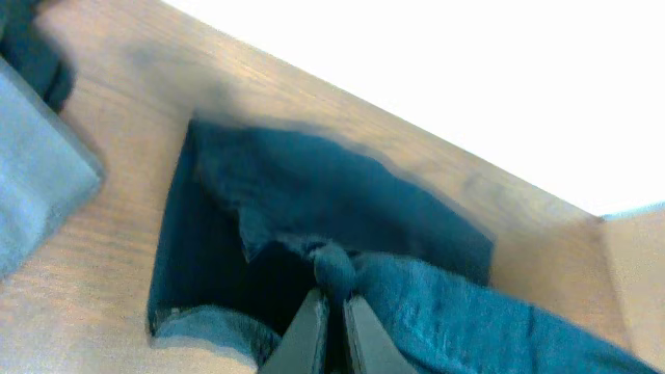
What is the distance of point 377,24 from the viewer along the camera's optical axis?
1.347 feet

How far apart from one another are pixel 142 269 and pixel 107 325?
49mm

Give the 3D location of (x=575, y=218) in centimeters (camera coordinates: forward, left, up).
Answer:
(83.7, -60.0, -7.9)

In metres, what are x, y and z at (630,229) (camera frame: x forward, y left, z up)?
(0.837, -0.739, -0.105)

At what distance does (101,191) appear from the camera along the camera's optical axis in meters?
0.297

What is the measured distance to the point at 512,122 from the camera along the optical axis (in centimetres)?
56.4

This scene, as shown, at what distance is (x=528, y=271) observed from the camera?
639 millimetres

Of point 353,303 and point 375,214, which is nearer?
point 353,303

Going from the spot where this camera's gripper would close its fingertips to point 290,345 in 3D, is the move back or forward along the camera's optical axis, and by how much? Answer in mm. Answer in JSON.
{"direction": "back", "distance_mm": 31}

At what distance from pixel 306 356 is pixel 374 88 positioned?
0.489 m

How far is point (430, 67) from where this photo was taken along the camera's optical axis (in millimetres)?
465

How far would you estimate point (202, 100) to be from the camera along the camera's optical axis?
381 mm

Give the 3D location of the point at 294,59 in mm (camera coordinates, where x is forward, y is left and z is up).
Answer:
(466, 56, 176)

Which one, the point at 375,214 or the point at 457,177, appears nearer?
the point at 375,214

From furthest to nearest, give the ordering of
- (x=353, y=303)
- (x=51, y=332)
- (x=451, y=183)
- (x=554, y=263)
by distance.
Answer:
1. (x=554, y=263)
2. (x=451, y=183)
3. (x=51, y=332)
4. (x=353, y=303)

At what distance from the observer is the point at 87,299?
267mm

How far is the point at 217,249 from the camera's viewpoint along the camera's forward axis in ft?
1.091

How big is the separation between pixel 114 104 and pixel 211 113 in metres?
0.093

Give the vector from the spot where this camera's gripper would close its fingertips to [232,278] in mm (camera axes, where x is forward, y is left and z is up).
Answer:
(234, 100, -56)

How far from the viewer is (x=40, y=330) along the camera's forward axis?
246 mm

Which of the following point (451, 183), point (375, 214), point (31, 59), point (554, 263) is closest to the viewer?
point (31, 59)

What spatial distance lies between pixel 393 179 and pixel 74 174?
0.384 metres

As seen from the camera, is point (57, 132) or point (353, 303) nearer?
point (353, 303)

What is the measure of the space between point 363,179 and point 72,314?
1.129 ft

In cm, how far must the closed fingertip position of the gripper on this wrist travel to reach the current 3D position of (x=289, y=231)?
29.5

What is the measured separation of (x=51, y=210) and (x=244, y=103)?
224 mm

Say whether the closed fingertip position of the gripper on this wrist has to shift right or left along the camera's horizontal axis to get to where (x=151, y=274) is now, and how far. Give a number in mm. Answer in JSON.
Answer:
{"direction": "left", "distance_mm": 162}
